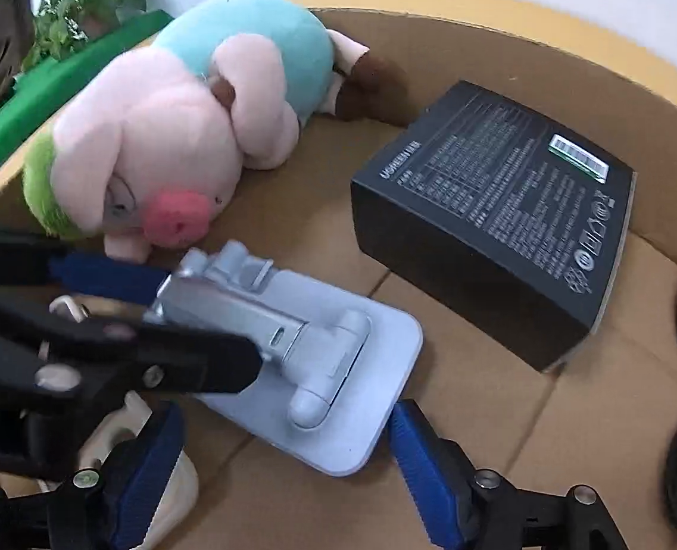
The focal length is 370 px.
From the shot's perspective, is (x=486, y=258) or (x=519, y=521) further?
(x=486, y=258)

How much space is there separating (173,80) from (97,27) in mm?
1099

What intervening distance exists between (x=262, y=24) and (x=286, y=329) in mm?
149

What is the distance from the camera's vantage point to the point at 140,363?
7.5 cm

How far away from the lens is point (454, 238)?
0.393ft

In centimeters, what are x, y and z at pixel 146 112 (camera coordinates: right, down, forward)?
(-7.4, -6.8, 12.3)

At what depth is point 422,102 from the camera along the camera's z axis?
0.20 metres

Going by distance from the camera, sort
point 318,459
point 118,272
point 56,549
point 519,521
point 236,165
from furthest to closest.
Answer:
point 236,165 → point 118,272 → point 318,459 → point 519,521 → point 56,549

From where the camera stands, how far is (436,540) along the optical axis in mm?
68

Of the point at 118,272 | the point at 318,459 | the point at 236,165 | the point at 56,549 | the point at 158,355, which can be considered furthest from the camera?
the point at 236,165

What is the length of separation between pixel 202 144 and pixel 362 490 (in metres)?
0.15

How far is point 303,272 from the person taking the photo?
16.9 centimetres

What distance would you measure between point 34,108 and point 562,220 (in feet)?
3.60

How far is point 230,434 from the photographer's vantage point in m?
0.13

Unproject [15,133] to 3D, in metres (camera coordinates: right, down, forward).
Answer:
(-0.808, -0.405, 0.622)

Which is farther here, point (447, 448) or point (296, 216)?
point (296, 216)

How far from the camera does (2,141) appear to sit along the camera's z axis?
59.7 cm

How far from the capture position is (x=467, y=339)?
0.465ft

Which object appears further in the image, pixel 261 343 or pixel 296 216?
pixel 296 216

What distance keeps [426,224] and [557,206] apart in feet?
0.18

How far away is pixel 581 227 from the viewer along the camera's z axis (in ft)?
0.38

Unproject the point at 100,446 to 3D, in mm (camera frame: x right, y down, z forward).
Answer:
(-98, 71, 118)

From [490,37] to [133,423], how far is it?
0.25 metres
